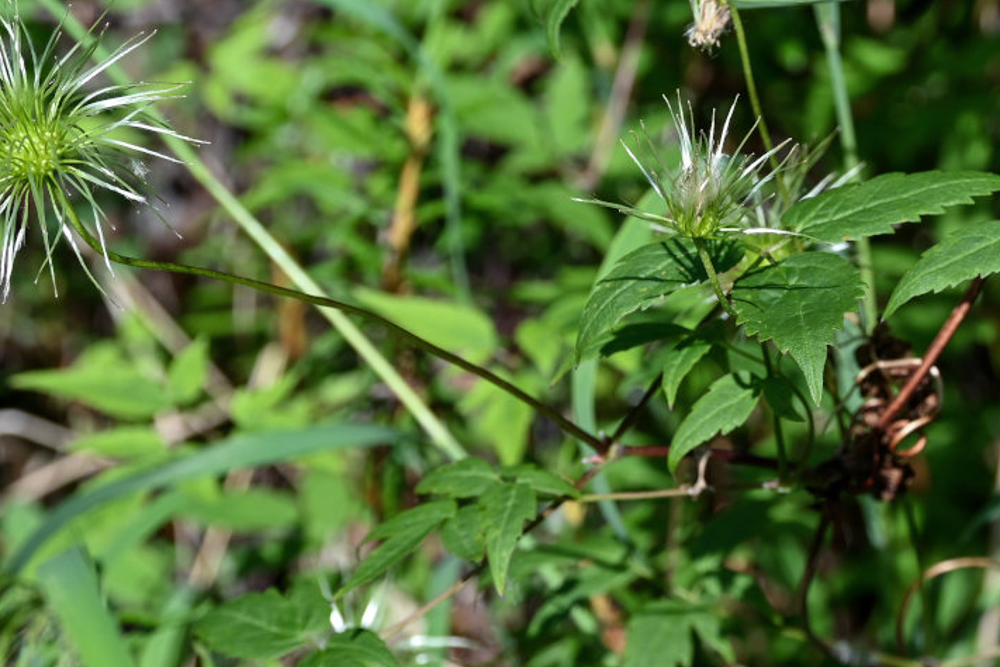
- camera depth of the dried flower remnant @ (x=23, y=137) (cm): 32
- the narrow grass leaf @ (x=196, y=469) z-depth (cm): 39
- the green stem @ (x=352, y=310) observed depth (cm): 32
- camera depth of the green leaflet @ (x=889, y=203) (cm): 31
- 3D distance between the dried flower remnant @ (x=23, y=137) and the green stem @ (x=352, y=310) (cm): 6
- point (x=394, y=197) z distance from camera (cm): 51
